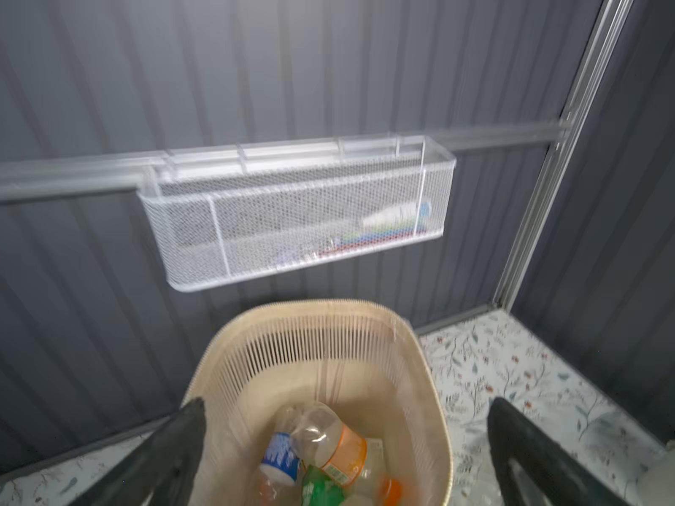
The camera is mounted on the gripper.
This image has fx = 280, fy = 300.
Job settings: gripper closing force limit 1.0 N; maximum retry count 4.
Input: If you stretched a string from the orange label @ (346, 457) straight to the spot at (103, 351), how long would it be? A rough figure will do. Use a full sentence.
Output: Between the orange label @ (346, 457) and the spot at (103, 351), the distance is 420 millimetres.
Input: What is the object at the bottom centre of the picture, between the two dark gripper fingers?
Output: It is a cream-coloured plastic bin containing bottles.
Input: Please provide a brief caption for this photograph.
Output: Bottles in a bin beneath a wall-mounted basket
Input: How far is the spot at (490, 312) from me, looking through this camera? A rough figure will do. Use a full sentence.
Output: The spot at (490, 312) lies at roughly 788 millimetres from the camera.
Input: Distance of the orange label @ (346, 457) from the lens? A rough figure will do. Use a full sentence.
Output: Measured from the camera, the orange label @ (346, 457) is 384 millimetres away.
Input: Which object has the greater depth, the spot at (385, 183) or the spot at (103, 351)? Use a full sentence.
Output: Out of the spot at (385, 183) and the spot at (103, 351), the one further from the camera is the spot at (103, 351).
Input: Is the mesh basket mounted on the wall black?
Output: No, it is white.
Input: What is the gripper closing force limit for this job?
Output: 1.0 N
